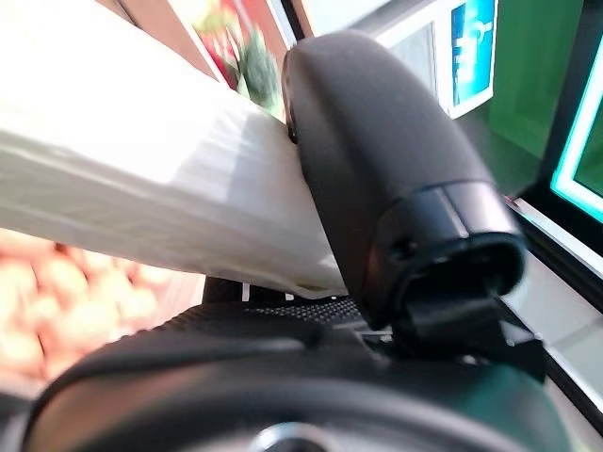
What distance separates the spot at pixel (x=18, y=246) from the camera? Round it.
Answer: 26 cm
